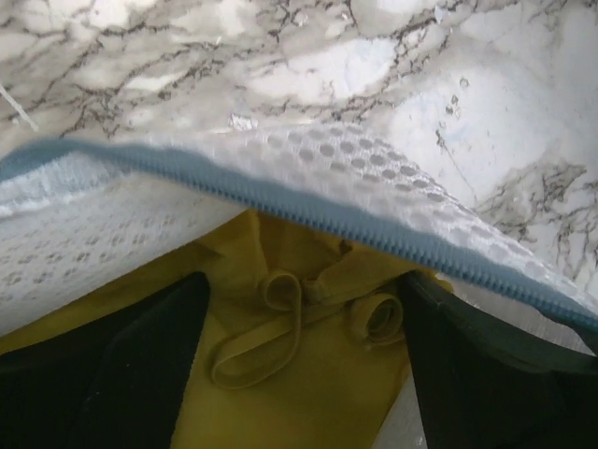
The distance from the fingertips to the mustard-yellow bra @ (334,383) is 4.1 centimeters.
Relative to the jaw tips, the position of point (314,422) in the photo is lower.
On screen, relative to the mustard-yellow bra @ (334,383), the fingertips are higher.
